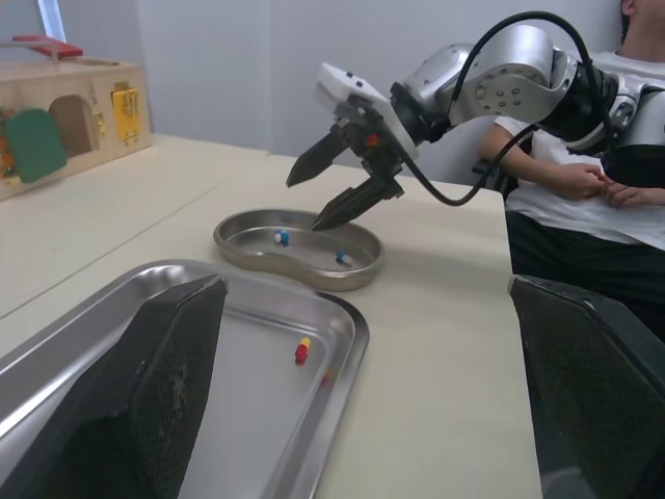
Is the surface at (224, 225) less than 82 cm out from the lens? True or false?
True.

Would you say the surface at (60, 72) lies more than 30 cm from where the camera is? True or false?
True.

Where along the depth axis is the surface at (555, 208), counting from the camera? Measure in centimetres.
Approximately 93.5 cm.

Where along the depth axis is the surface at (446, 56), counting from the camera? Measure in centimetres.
Close to 34.8 cm.

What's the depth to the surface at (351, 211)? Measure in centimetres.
The camera is 37.4 cm from the surface at (351, 211).

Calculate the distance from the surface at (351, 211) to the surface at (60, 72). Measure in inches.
18.3 in

